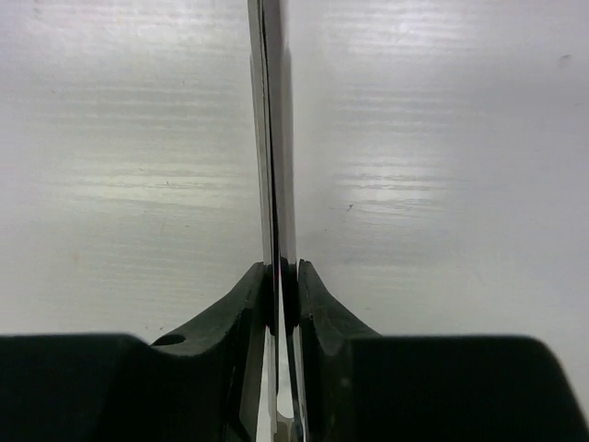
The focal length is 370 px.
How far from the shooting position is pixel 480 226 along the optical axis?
17.4 centimetres

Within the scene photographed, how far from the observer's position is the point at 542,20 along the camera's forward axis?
141 millimetres

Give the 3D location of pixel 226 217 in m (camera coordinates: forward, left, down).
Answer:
(0.174, 0.033, -0.003)

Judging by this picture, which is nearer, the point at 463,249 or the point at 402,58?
the point at 402,58

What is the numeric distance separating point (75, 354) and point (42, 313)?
204mm

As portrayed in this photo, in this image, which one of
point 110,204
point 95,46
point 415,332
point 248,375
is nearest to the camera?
point 248,375

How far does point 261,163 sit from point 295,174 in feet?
0.05

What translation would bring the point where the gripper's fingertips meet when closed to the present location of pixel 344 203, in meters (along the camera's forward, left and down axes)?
(0.021, -0.028, -0.028)

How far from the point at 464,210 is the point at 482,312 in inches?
2.43

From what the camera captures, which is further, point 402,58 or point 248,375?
point 402,58

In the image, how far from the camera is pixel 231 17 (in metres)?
0.14

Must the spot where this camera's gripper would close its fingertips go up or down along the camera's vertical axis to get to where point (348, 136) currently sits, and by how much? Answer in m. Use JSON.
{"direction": "up", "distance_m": 0.057}

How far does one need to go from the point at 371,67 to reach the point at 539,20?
0.220ft

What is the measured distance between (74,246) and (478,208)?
0.648 feet

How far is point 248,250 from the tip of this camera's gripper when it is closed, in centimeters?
3.7

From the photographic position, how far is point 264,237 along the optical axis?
0.18 m

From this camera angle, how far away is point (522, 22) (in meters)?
0.14

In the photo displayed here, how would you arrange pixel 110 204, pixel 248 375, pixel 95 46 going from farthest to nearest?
pixel 110 204, pixel 95 46, pixel 248 375

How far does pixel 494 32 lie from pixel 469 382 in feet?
0.51

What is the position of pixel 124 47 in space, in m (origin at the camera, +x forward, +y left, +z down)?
(0.145, 0.069, -0.071)

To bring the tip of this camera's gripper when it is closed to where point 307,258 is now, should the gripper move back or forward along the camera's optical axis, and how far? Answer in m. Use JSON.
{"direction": "forward", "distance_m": 0.033}

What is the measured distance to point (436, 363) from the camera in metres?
0.03

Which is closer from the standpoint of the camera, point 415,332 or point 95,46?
point 95,46

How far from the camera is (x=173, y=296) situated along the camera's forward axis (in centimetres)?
19.1

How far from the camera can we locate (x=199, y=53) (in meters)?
0.15

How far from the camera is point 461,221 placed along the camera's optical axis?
0.17m

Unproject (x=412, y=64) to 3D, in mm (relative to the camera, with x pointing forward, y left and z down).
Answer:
(147, -47, -65)
